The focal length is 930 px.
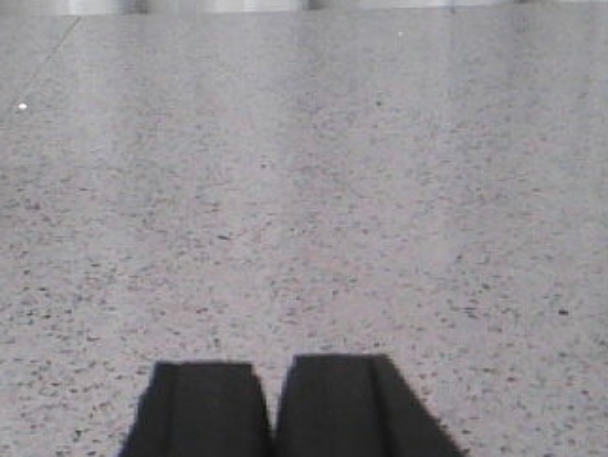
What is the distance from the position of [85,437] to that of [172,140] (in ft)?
0.727

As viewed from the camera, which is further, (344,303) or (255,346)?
(344,303)

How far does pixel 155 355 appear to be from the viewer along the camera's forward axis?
0.955 feet

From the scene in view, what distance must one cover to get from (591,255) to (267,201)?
130 millimetres

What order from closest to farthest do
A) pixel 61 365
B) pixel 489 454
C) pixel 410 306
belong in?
pixel 489 454
pixel 61 365
pixel 410 306

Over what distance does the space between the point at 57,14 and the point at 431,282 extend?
48.5cm

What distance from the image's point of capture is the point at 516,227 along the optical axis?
0.369 meters

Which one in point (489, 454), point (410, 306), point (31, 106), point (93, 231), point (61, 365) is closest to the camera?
point (489, 454)

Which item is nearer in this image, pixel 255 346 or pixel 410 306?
pixel 255 346

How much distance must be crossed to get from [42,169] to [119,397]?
18.3 cm

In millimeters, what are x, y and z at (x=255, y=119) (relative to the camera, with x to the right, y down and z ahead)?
(-25, -56, 480)

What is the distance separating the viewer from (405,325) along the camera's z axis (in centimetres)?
30.6

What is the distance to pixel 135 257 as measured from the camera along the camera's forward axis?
0.348 metres

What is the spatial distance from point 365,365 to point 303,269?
9.10 inches

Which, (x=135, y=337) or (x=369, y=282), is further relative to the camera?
(x=369, y=282)

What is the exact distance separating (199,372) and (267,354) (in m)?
0.189

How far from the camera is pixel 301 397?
0.102 meters

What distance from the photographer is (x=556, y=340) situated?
0.984 feet

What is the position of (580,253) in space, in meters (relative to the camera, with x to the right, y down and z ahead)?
(0.101, 0.009, 0.350)

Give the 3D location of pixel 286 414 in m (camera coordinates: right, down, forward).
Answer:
(-0.002, 0.019, 0.099)

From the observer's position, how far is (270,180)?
1.351 feet

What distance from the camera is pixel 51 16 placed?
26.90 inches

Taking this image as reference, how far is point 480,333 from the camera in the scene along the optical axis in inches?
11.93
